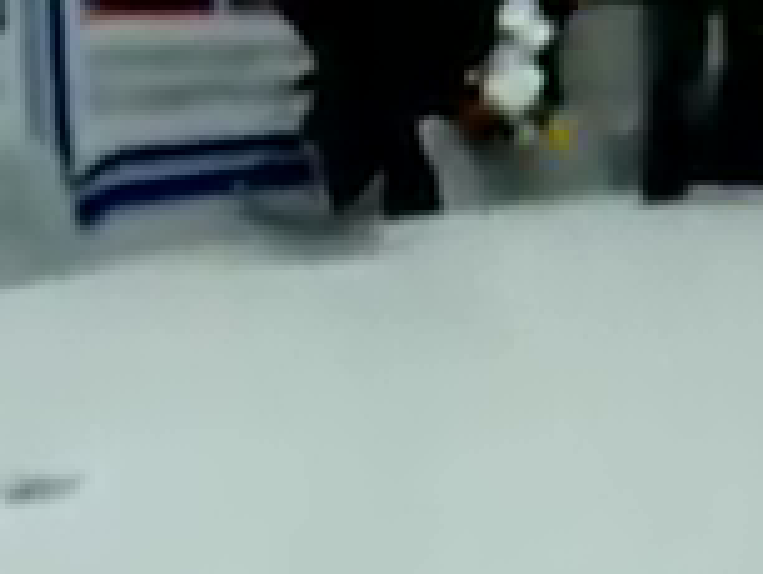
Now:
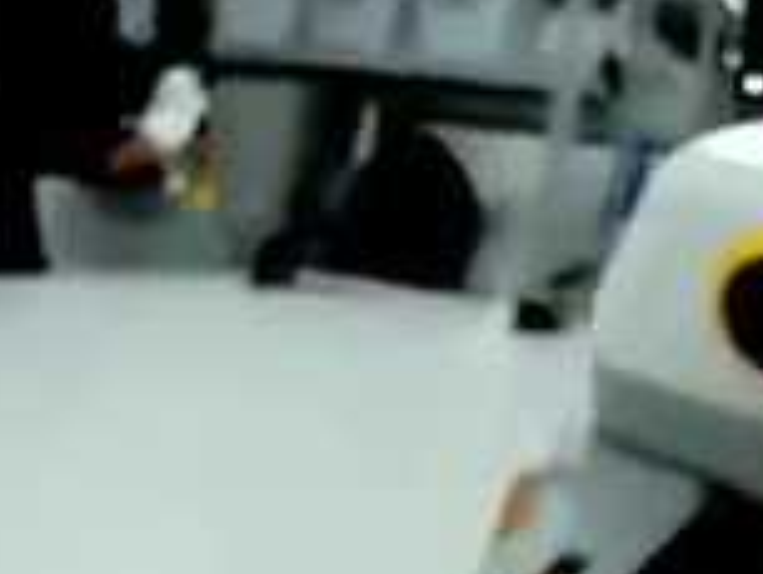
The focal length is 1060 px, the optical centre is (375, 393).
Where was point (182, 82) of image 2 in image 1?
[521, 15]
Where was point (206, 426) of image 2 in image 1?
[654, 329]
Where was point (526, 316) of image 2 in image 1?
out of view
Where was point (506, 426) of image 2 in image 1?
out of view
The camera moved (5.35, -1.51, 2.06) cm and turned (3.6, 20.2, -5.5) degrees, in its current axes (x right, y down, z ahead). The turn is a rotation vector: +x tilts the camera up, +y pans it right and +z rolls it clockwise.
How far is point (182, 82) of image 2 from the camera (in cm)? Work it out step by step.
In image 1: (521, 15)
Lens distortion: too large to triangulate
Depth ≈ 164.2 cm
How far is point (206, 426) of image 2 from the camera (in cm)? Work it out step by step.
In image 1: (654, 329)
Lens distortion: too large to triangulate
Depth ≈ 75.7 cm
